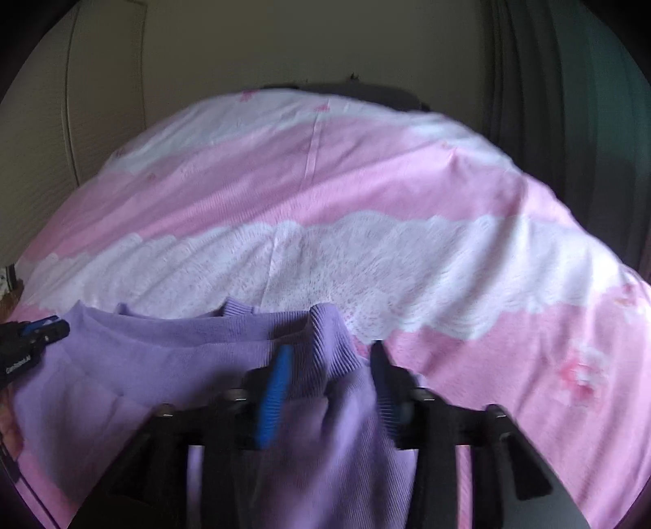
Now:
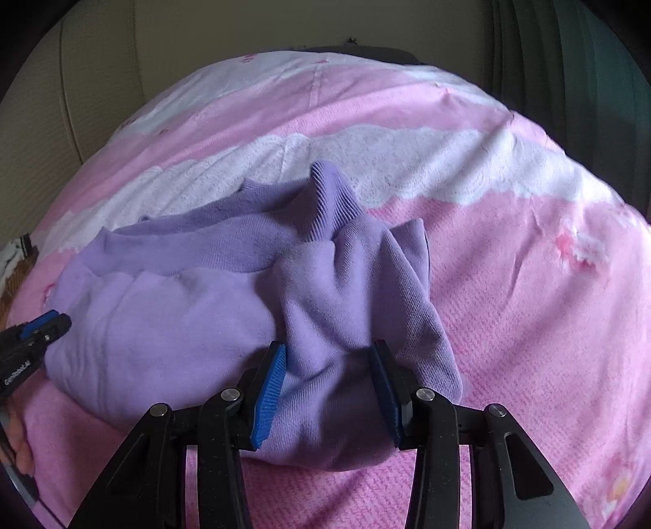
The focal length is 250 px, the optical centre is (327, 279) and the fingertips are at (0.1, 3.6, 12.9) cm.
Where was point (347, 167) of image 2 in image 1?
[345, 283]
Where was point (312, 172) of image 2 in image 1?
[311, 317]
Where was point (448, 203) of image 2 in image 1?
[456, 341]
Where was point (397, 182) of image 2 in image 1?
[401, 309]
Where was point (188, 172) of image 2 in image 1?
[167, 255]
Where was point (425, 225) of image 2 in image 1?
[428, 373]
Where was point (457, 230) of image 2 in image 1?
[462, 373]
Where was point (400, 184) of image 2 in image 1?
[405, 312]
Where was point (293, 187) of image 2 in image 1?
[284, 321]
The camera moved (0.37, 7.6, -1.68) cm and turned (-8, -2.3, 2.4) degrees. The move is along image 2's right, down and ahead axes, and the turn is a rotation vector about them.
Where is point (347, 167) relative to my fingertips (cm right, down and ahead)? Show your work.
In image 1: (345, 283)
Lens distortion: too large to triangulate
Estimated depth ≈ 21.0 cm
Right of the camera ≈ 1.8 cm
Down from the camera ≈ -10.1 cm
From the fingertips = (right, down, depth) - fingertips = (1.8, -10.1, 21.0) - (0.1, 3.6, 12.9) = (1.7, -13.7, 8.1) cm
If I closed now, would that point be between the fingertips? no
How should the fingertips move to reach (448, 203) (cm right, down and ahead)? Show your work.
In image 1: (456, 341)
Lens distortion: too large to triangulate
Estimated depth ≈ 17.2 cm
Right of the camera ≈ 9.4 cm
Down from the camera ≈ -5.9 cm
From the fingertips = (right, down, depth) - fingertips = (9.4, -5.9, 17.2) - (0.1, 3.6, 12.9) = (9.3, -9.5, 4.3) cm
If I closed now, would that point be between the fingertips? no
